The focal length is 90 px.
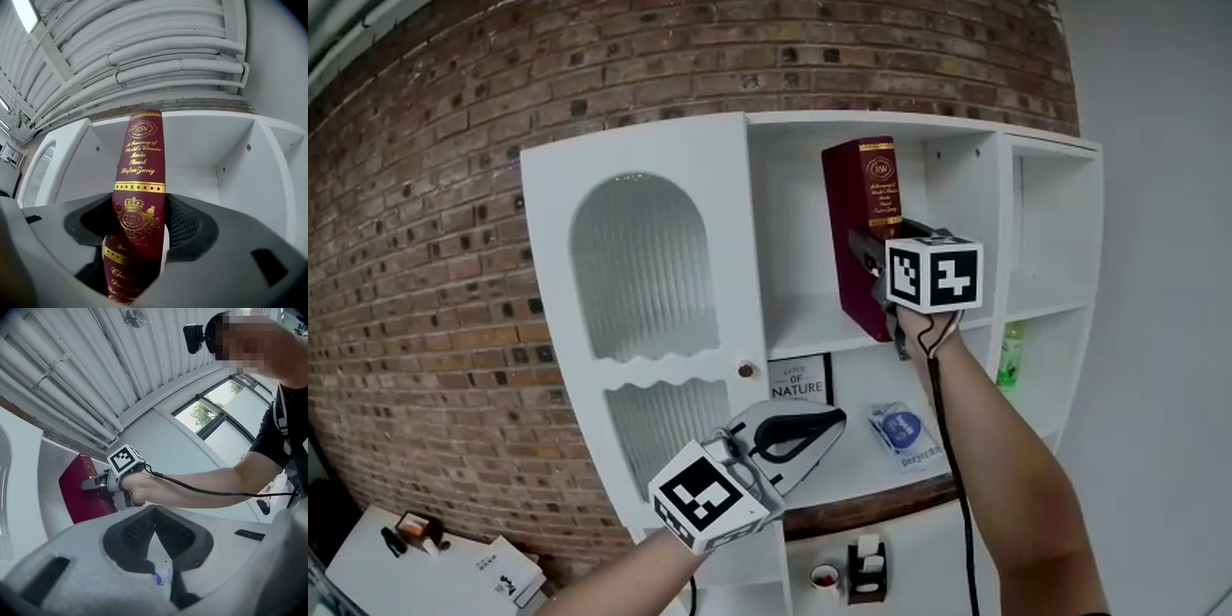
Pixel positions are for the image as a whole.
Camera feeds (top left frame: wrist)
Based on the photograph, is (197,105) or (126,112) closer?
(197,105)

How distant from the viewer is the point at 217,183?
0.297 m

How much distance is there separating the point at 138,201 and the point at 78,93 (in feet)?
3.701

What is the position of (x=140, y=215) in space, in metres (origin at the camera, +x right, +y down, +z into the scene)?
(-0.011, 0.055, 0.071)

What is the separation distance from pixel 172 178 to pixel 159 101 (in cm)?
68.3

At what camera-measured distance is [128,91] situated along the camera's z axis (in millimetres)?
663

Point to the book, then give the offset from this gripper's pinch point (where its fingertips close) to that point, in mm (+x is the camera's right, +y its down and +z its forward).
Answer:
(139, 180), offset (9, -26, -25)

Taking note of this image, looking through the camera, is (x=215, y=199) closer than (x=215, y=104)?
Yes

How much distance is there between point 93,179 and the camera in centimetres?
20.9

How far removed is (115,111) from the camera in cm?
79.4

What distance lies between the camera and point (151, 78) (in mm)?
756

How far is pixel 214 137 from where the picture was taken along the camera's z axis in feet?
0.646

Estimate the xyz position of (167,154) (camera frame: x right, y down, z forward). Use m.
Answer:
(0.041, 0.001, 0.277)

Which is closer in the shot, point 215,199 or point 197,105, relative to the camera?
point 215,199

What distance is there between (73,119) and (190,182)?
62.83 inches

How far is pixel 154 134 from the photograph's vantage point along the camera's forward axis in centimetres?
10.1

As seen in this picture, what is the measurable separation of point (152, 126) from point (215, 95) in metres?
0.959

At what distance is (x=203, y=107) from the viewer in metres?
0.616
